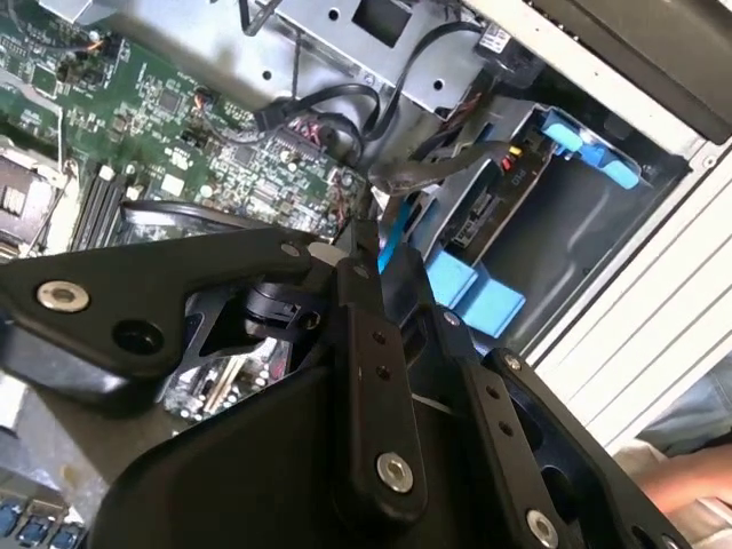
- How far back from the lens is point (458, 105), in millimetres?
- Roughly 234 mm.
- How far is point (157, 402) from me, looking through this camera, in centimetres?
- Point (157, 402) sits about 6.9 cm away.
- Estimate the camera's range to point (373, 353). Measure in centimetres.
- Estimated at 8.6 cm.
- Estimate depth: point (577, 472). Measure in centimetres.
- 9.1 cm.
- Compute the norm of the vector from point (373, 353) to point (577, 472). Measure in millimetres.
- It comes to 49 mm.
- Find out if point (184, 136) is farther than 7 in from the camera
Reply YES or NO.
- YES
